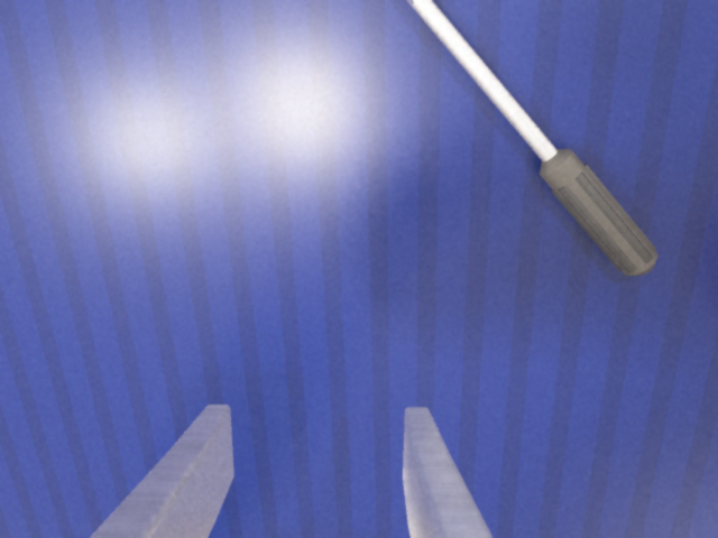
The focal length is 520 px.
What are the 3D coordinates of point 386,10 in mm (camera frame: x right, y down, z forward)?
(9, -88, 175)

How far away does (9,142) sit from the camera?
207 millimetres

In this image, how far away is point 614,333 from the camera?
205 millimetres

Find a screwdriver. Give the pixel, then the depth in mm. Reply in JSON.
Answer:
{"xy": [554, 160], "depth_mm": 174}

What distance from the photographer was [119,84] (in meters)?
0.194

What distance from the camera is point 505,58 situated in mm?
175

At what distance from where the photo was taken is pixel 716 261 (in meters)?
0.191

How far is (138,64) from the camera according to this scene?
0.190 metres

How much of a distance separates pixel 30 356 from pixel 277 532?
148 millimetres

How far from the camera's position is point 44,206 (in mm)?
215

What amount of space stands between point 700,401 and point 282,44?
0.216 meters

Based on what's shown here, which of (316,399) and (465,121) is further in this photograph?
(316,399)

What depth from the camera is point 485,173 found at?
0.189m

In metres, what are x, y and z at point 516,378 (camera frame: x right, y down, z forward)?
(0.066, 0.046, 0.217)

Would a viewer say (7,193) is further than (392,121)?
Yes

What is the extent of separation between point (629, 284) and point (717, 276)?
31 mm

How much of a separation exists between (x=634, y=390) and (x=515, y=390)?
48mm
